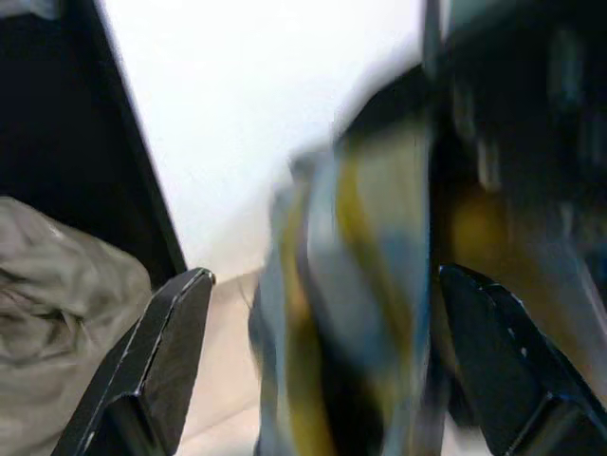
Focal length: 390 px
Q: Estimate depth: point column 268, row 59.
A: I'd estimate 89.9 centimeters.
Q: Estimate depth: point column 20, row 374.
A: I'd estimate 68.0 centimeters.
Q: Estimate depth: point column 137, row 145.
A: I'd estimate 85.4 centimeters.
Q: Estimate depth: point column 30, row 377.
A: I'd estimate 68.6 centimeters.
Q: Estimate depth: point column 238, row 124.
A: I'd estimate 93.8 centimeters.
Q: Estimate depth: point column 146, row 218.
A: I'd estimate 98.3 centimeters.
